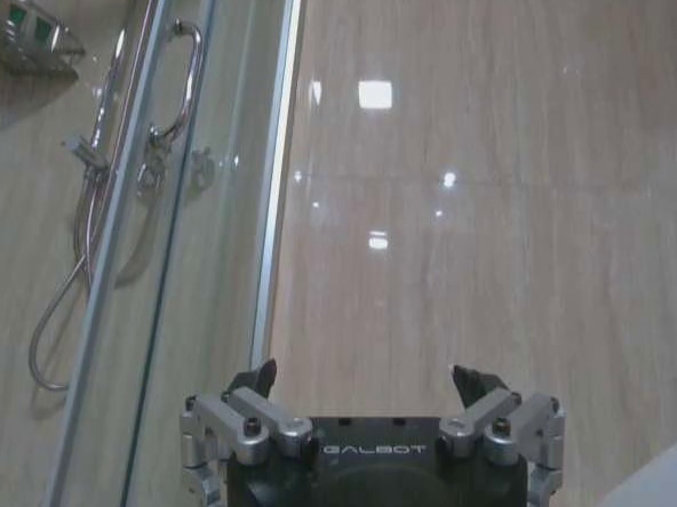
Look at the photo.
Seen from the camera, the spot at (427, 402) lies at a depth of 69.1 centimetres.
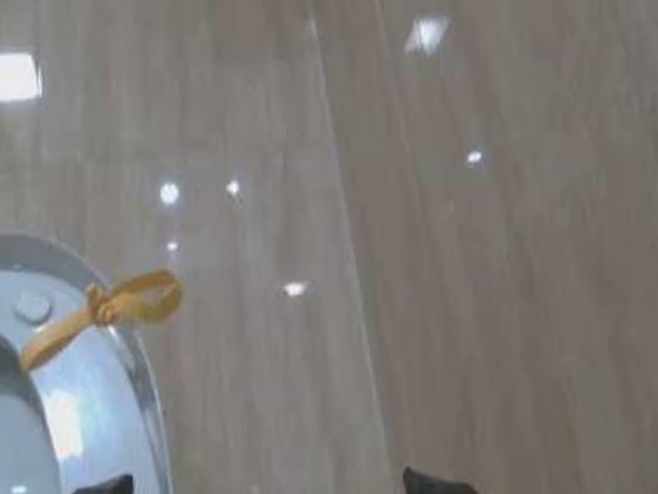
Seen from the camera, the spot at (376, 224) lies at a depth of 71.3 centimetres.
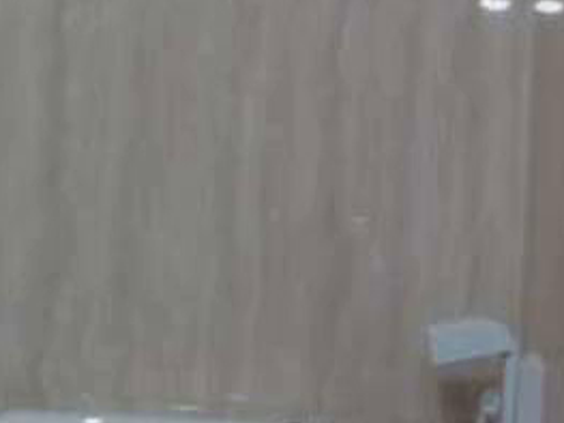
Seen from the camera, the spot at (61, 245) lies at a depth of 95.4 centimetres.
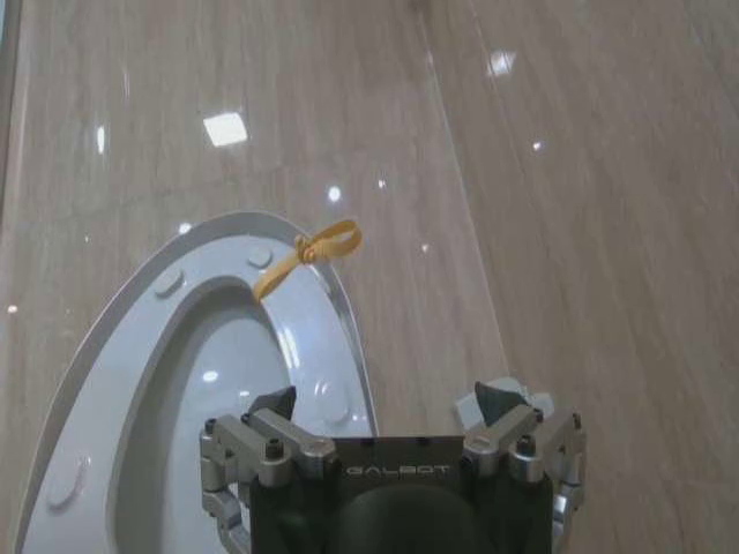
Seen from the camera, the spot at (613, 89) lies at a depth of 33.8 centimetres.
